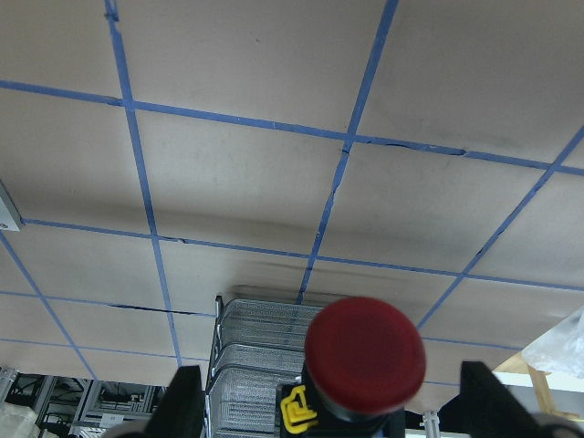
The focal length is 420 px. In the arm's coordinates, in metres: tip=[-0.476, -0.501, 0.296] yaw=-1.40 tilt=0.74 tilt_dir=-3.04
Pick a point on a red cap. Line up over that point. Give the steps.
Red cap: pixel (363, 347)
Where the gripper would land: (327, 17)
Offset right in the image: about 0.012 m
Offset up in the image: about 0.022 m (as if seen from straight overhead; perspective puts the point's pixel below the landing spot)
Image right, in the arm's axes = (cos(yaw), sin(yaw)) = (cos(-1.40), sin(-1.40)) = (0.170, -0.985)
Image up, in the arm's axes = (-sin(yaw), cos(yaw)) = (0.985, 0.170)
Move = offset right * image right + offset up * image up = 0.012 * (0.170, -0.985) + 0.022 * (0.985, 0.170) = (0.024, -0.008) m
New position = tip + move = (-0.476, -0.501) + (0.024, -0.008) = (-0.452, -0.509) m
Distance to move = sqrt(0.024^2 + (-0.008)^2) = 0.025 m
Lined up before the move (within 0.02 m)? 0.025 >= 0.02, so no
